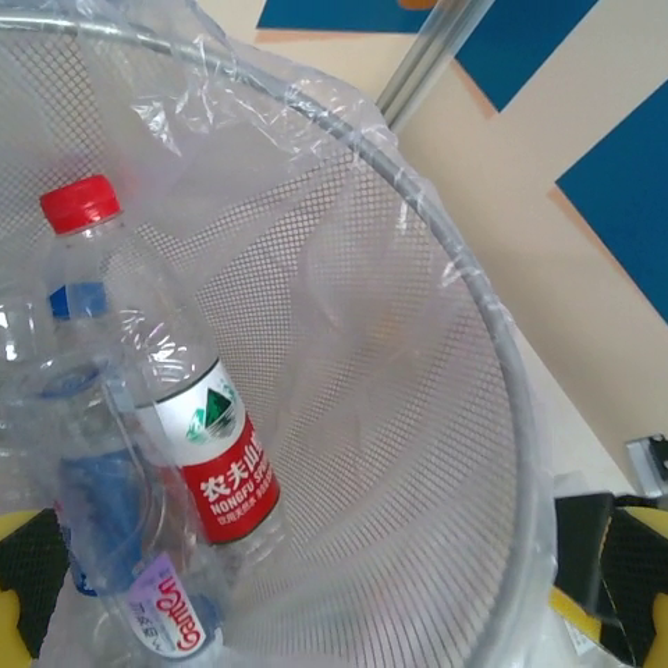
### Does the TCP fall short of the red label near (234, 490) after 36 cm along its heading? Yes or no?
No.

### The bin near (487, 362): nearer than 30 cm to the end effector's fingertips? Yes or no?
Yes.

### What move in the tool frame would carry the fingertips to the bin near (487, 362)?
6.2 cm to the right; 2.9 cm down; 11.6 cm forward.

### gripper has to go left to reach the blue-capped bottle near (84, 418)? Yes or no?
Yes.

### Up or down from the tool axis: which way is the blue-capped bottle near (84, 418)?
Down.

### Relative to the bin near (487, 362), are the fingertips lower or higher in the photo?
Lower.

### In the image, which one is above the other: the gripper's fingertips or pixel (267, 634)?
The gripper's fingertips.

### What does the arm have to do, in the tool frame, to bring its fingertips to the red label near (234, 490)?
4.7 cm to the left; 12.1 cm down; 14.7 cm forward.

